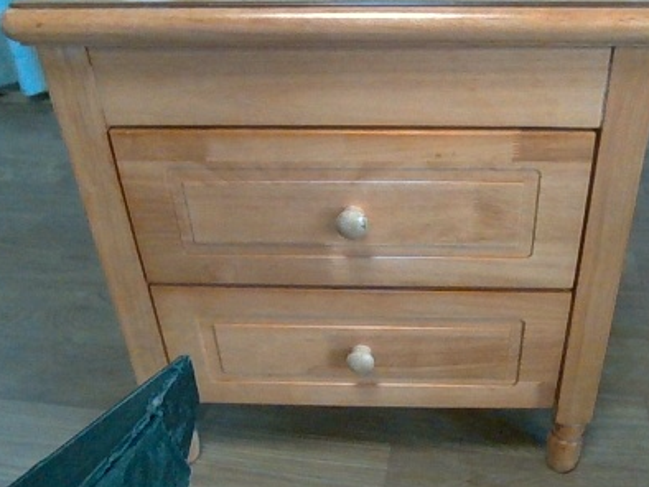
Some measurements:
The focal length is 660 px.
To grasp the round knob @ column 353, row 222, the jaws have to slide left.
For the fingertips to be even with the round knob @ column 353, row 222, the arm must advance 37.5 centimeters.
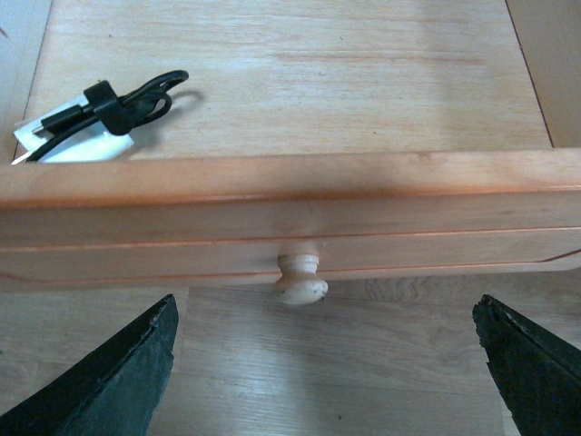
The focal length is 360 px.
For the fingertips to be even with the round knob @ column 301, row 277, the arm must advance 4.7 centimeters.
